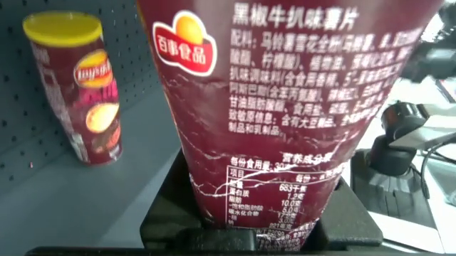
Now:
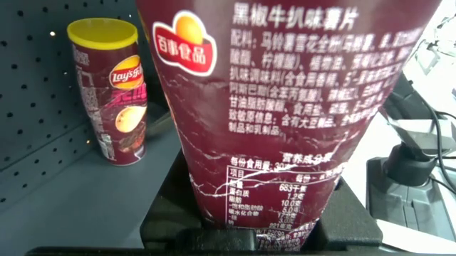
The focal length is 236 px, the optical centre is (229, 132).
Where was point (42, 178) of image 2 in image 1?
[10, 182]
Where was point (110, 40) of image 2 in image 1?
[71, 36]
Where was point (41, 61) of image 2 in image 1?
[1, 59]
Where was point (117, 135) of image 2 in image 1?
[89, 135]
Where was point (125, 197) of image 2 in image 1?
[100, 199]
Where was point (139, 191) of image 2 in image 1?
[115, 192]
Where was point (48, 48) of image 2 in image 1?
[7, 46]
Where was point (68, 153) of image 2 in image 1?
[37, 157]
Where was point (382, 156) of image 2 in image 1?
[365, 147]
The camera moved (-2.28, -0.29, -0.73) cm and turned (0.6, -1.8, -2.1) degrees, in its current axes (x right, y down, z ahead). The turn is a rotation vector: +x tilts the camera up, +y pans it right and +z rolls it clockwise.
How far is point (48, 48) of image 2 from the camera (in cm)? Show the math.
In image 1: (7, 46)
Lens distortion: too large to triangulate
Depth by eye: about 27.4 cm
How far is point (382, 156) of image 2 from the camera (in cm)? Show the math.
In image 1: (365, 147)
Lens distortion: small
Without the rotation = (365, 147) rotated by (-0.6, 1.8, 2.1) degrees = (374, 155)
Disparity in x = 374 - 382 = -8 px, too small to triangulate
Depth by eye: about 55.6 cm
